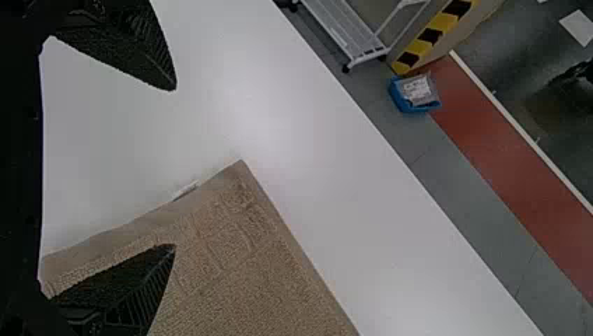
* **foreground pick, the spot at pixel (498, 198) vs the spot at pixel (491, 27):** spot at pixel (498, 198)
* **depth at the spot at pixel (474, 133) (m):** 2.1
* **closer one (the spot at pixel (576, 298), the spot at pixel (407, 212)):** spot at pixel (407, 212)
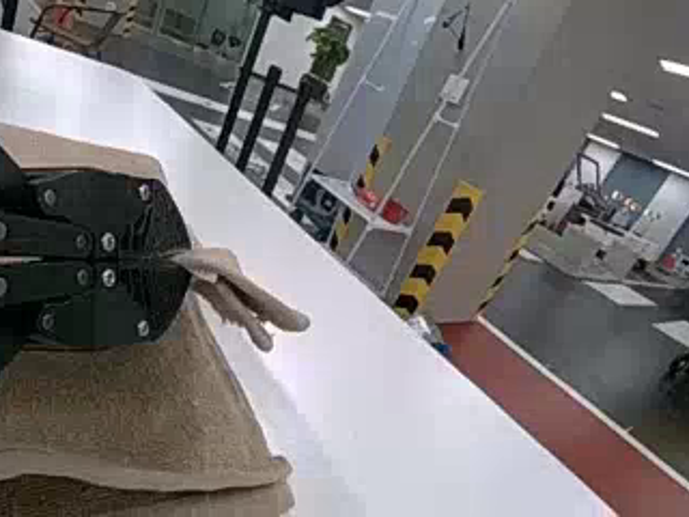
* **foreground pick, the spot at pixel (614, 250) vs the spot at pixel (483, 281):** spot at pixel (483, 281)
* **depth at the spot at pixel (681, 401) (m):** 3.4
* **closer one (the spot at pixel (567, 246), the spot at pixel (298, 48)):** spot at pixel (567, 246)
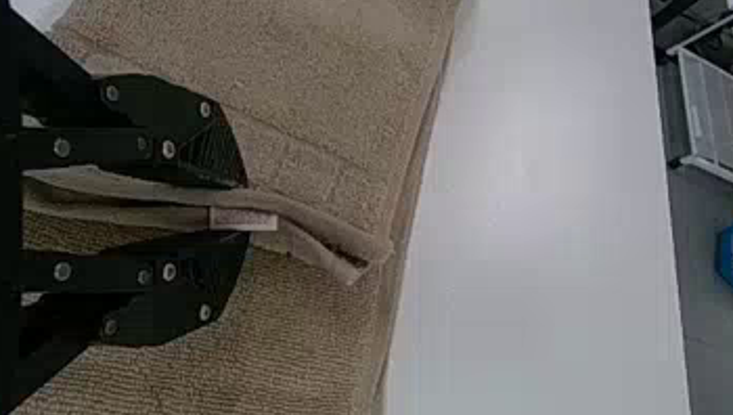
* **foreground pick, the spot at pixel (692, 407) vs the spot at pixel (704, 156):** spot at pixel (692, 407)
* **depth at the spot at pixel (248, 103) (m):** 0.2
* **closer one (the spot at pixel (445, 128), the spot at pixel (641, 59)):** spot at pixel (445, 128)
